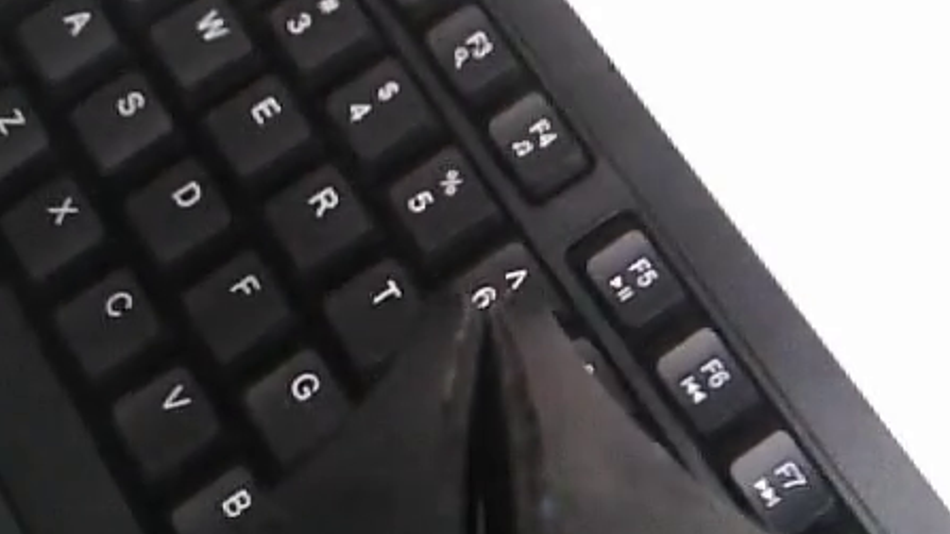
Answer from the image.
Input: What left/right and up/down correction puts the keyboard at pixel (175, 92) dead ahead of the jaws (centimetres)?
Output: Left: 5.1 centimeters; up: 1.7 centimeters.
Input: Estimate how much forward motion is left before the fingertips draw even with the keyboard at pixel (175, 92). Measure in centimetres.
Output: About 7.1 centimeters.
